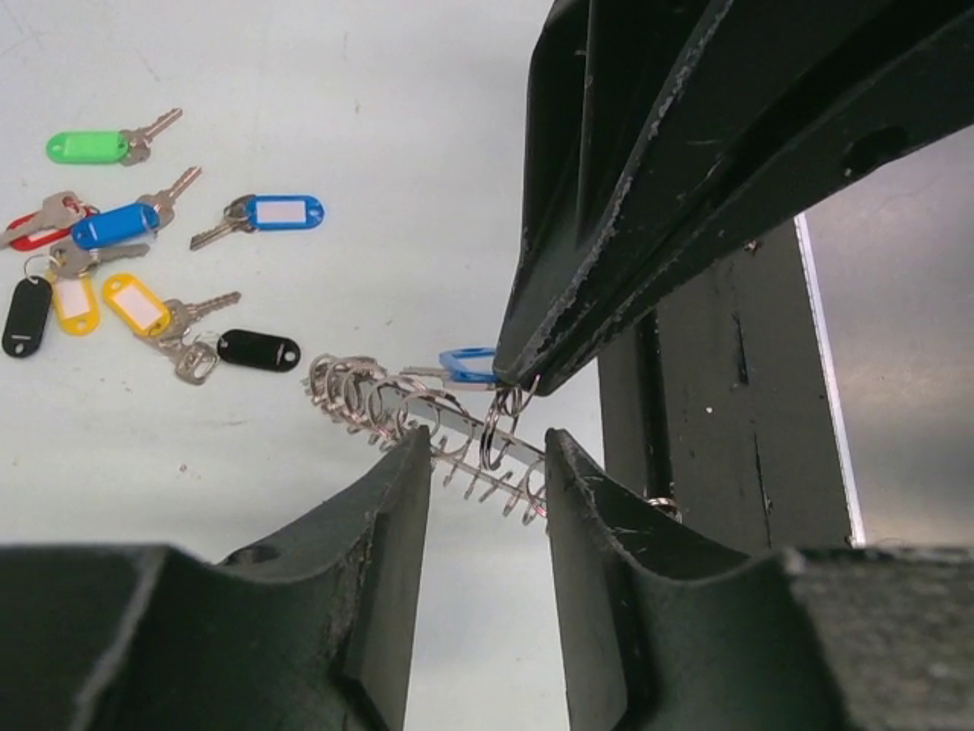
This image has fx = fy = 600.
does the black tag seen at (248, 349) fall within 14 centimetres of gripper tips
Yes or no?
no
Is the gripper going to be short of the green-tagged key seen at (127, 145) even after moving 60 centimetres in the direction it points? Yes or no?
no
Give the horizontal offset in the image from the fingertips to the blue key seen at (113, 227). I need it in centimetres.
left: 22.8 centimetres
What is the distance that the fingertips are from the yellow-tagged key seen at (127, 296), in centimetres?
about 30.4 centimetres
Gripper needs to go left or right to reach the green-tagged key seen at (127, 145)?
left
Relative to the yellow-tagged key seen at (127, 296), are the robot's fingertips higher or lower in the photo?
lower
